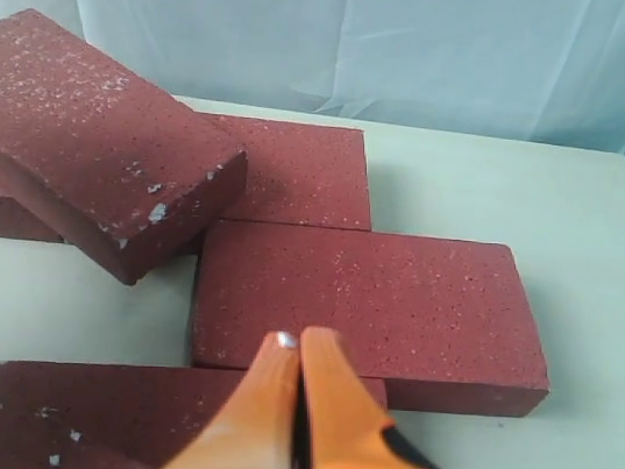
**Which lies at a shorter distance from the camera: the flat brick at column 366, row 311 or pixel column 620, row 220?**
Looks like the flat brick at column 366, row 311.

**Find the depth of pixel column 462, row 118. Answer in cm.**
62.3 centimetres, roughly.

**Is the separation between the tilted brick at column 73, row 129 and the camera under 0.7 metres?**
yes

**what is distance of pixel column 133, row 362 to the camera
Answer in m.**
Somewhere near 0.406 metres.

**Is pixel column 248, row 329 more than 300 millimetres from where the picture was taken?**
yes

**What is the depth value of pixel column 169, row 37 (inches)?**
Maybe 22.4 inches.

